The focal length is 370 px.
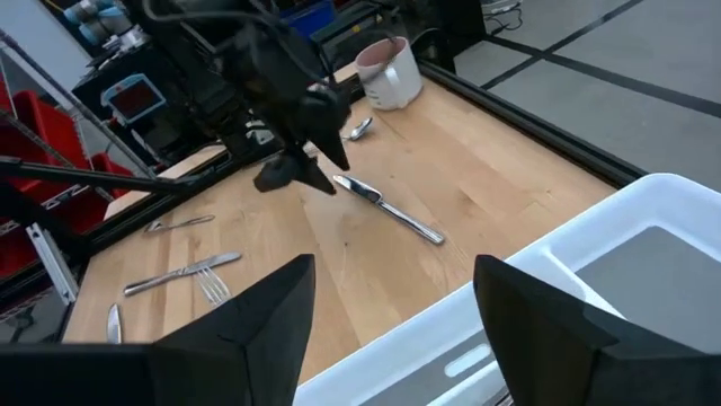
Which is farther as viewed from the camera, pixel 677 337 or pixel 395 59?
pixel 395 59

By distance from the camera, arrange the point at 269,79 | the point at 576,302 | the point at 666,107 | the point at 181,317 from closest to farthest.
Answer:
1. the point at 576,302
2. the point at 269,79
3. the point at 181,317
4. the point at 666,107

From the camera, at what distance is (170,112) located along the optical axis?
2.592m

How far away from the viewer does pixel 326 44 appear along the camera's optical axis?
2.203m

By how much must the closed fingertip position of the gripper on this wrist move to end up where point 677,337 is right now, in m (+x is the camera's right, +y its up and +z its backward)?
(0.214, -0.076, -0.147)

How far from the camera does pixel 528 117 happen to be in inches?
18.30

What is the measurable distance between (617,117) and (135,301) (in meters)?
1.855

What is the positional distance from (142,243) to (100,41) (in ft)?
7.466

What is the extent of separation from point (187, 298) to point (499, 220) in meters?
0.421

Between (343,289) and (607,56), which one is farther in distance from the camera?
(607,56)

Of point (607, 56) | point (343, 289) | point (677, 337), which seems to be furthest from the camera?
point (607, 56)

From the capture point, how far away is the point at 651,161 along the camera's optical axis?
1.353 metres

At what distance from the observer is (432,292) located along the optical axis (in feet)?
1.195

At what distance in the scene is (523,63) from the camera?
2132mm

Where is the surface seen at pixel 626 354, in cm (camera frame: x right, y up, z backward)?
(4.1, -2.3, -5.6)

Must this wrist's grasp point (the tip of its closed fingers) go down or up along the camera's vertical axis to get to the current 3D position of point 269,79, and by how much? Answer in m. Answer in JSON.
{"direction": "up", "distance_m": 0.142}

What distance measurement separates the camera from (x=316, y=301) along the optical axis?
1.356ft

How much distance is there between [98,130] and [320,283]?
2226 mm

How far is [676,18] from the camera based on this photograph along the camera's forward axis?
187.9cm

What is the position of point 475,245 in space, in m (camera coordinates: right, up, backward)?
(0.120, -0.042, -0.382)

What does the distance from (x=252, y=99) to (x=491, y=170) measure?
0.970 feet

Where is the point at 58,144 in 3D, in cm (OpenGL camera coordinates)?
(-119.0, 23.4, -140.8)

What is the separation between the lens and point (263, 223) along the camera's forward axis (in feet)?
1.820

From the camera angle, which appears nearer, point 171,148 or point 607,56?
point 607,56

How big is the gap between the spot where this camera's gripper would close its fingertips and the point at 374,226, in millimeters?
351

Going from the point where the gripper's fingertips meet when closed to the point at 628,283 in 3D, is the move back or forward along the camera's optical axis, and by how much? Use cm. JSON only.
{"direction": "forward", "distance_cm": 18.4}

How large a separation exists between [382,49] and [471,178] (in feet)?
1.066
